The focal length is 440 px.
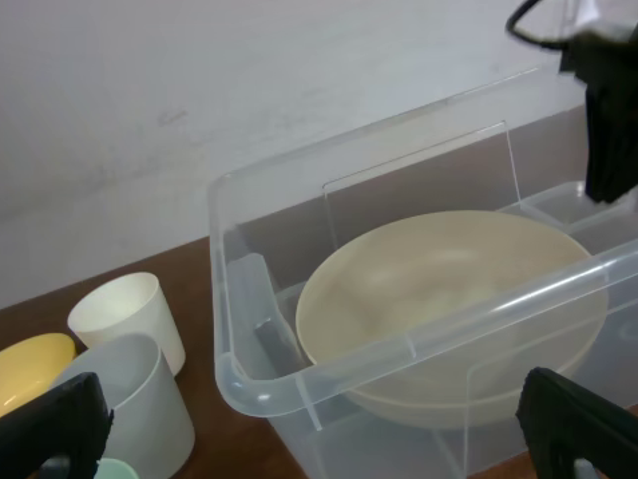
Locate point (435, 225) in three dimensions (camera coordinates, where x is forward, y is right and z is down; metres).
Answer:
(0.378, 0.101, -0.012)

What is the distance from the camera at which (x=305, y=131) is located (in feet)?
1.944

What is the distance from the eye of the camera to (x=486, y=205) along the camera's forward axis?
17.86 inches

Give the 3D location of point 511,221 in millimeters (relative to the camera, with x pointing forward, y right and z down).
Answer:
(347, 154, -14)

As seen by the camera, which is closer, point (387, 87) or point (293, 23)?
point (293, 23)

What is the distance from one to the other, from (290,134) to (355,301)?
0.313 metres

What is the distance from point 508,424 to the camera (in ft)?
0.735

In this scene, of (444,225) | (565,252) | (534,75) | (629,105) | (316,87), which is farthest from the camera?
(316,87)

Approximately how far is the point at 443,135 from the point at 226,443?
321mm

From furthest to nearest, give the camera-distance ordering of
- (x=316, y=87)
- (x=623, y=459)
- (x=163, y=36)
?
(x=316, y=87) → (x=163, y=36) → (x=623, y=459)

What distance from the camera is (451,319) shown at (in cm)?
16.2

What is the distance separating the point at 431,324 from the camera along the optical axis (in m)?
0.162

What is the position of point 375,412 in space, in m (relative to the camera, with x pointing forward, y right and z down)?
(0.184, 0.024, 0.074)

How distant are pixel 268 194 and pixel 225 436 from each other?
0.664ft

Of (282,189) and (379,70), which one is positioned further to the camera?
(379,70)

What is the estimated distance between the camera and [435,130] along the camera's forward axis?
40.6 cm

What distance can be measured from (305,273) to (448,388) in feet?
0.844

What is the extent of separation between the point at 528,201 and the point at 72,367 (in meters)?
0.443

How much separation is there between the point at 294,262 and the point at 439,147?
0.584 feet

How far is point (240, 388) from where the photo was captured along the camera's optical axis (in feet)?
0.523

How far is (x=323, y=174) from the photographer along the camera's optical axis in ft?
1.309

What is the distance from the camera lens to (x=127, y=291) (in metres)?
0.384

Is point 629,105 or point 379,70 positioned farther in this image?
point 379,70
